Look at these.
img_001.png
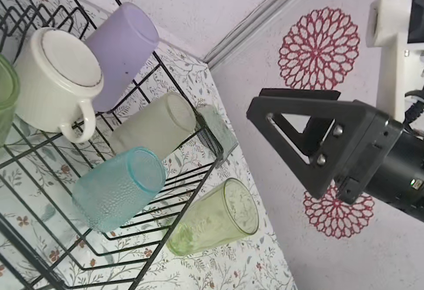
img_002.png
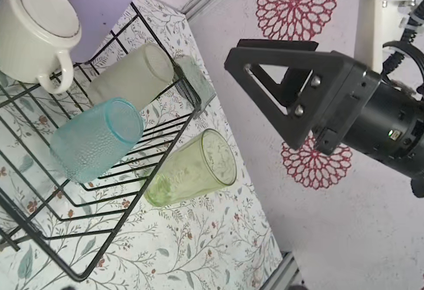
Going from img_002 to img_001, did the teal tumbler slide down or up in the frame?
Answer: down
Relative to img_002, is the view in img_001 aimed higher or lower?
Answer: higher
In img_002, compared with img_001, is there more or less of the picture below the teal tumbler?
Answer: more
